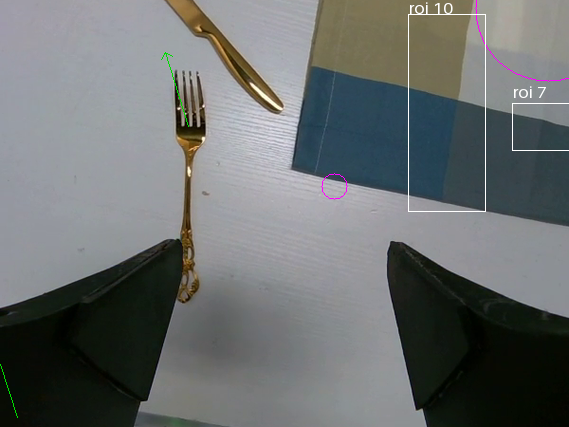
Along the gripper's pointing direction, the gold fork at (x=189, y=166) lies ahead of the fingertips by 16.0 cm.
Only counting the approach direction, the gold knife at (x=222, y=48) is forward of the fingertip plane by 24.4 cm.
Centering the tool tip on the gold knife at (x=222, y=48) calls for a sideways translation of 6.4 cm left.
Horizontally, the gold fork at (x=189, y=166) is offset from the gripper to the left.
